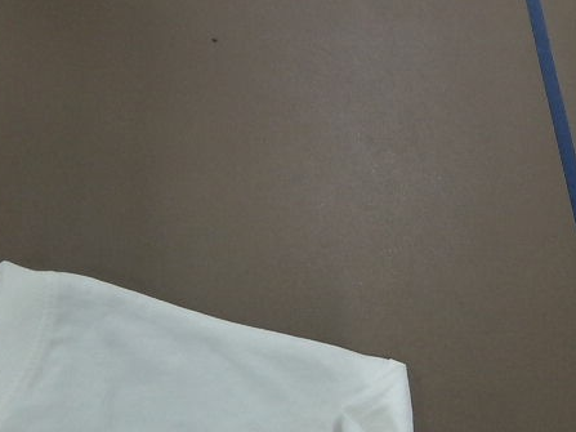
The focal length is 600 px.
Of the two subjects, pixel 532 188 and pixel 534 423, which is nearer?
pixel 534 423

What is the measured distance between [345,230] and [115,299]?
127 mm

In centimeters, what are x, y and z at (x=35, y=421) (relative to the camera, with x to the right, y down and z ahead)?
(-11.8, 9.6, 28.8)

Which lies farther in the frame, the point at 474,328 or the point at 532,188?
the point at 532,188

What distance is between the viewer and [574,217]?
337mm

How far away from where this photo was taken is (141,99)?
36.2 centimetres

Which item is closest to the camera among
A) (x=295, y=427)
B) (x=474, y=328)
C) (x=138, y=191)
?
(x=295, y=427)

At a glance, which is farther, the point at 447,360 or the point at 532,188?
the point at 532,188

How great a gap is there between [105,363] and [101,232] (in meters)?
0.070

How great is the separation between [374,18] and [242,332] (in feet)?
0.734

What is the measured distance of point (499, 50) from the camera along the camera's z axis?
0.385m

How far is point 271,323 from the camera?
0.308m

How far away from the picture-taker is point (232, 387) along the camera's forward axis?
294mm

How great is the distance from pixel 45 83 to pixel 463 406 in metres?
0.298

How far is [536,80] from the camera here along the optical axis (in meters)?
0.376

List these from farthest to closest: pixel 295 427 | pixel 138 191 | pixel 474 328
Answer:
pixel 138 191 → pixel 474 328 → pixel 295 427

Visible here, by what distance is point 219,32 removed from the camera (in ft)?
1.258

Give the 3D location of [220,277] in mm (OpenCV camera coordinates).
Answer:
(-35, 33, 318)

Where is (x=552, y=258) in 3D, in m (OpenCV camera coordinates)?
(0.149, 0.024, 0.326)

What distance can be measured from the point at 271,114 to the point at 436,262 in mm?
131

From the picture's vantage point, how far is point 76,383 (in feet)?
0.966

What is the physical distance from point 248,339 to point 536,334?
6.02 inches

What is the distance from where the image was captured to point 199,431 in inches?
11.26
